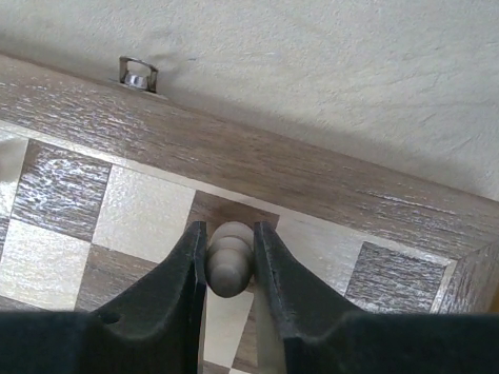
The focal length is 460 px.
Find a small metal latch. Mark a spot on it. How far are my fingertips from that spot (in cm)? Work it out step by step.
Where the fingertips would meet: at (230, 231), depth ≈ 15.0 cm
Small metal latch: at (139, 81), depth ≈ 16.5 cm
Forward = object depth - fingertip depth = 16.5 - 15.0 = 1.5 cm
Right of the fingertips ≈ -3.3 cm
Down from the fingertips ≈ -5.2 cm
Straight-line distance = √(forward² + right² + down²) = √(1.5² + (-3.3)² + (-5.2)²) = 6.3 cm
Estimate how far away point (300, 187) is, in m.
0.159
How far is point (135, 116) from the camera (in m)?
0.157
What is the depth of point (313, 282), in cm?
9.4
